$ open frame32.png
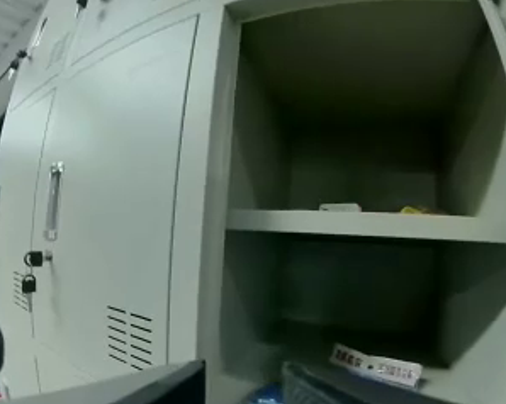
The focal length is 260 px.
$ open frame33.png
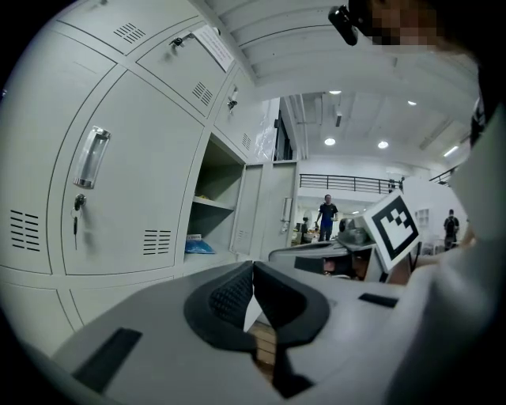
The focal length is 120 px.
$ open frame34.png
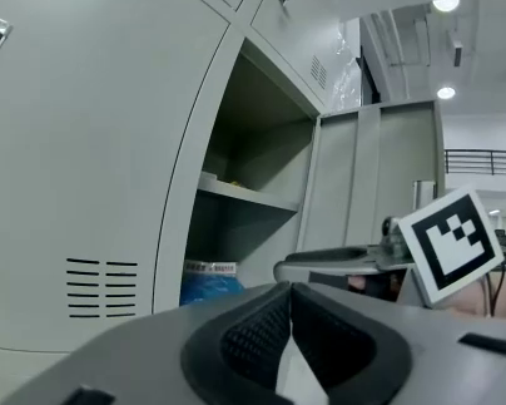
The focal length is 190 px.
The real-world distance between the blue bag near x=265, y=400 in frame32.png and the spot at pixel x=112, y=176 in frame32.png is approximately 11 in.
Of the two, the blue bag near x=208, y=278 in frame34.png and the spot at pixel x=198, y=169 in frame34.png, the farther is the blue bag near x=208, y=278 in frame34.png.
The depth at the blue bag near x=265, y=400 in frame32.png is 8 in.
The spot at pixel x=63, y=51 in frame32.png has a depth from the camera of 15 in.
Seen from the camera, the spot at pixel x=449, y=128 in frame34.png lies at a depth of 139 in.
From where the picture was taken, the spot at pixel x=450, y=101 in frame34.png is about 134 in away.
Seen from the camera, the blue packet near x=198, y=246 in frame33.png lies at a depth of 17 in.
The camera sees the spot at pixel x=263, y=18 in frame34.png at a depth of 10 in.
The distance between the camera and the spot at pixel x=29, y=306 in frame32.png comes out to 12 in.
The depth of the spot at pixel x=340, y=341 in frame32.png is 17 in.
